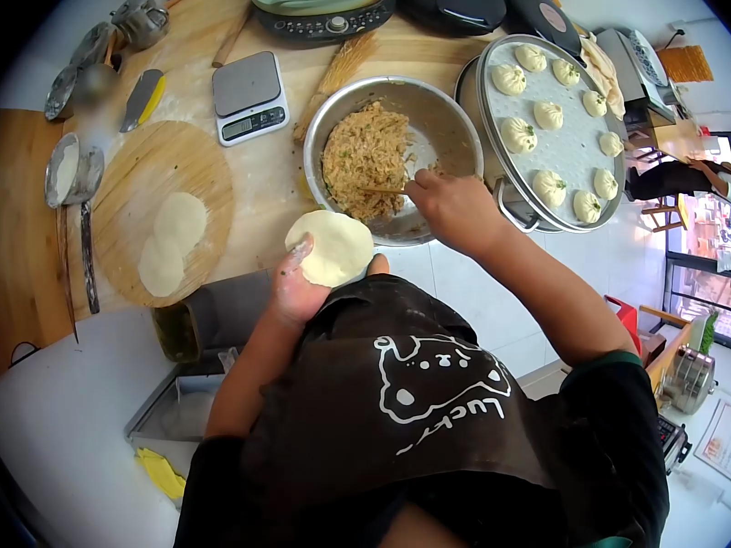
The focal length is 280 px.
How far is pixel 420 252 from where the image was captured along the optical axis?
1363 mm

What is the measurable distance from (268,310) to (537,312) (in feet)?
1.143

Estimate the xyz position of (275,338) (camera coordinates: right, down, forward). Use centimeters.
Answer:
(-12.2, 8.5, 35.6)

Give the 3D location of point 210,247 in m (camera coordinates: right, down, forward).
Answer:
(-0.275, -0.049, 0.441)

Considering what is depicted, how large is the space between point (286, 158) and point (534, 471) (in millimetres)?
532

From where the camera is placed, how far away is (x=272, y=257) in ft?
1.538

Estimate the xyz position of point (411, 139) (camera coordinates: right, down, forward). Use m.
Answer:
(0.080, -0.243, 0.460)

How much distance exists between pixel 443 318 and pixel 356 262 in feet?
0.520

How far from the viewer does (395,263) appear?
1.340 meters

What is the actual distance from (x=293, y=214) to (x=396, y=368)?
0.330 meters

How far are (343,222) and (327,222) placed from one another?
0.021m

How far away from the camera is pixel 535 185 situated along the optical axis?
40.6 cm

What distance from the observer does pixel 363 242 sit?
387 millimetres

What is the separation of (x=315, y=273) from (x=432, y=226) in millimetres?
177

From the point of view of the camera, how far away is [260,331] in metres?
0.364

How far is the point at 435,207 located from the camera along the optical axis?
0.301 meters

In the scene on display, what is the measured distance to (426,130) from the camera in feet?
1.466

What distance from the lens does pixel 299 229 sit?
0.370 meters
